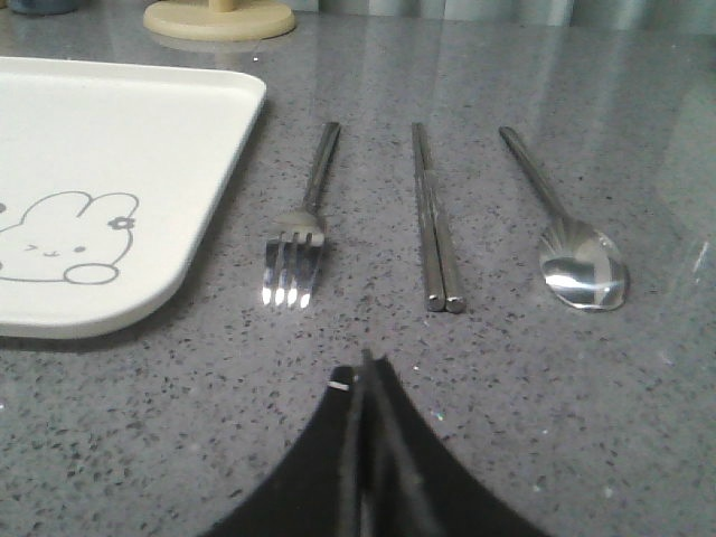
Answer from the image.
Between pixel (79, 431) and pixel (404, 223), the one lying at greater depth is pixel (404, 223).
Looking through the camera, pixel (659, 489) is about 155 millimeters away.
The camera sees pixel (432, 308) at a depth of 212 millimeters.
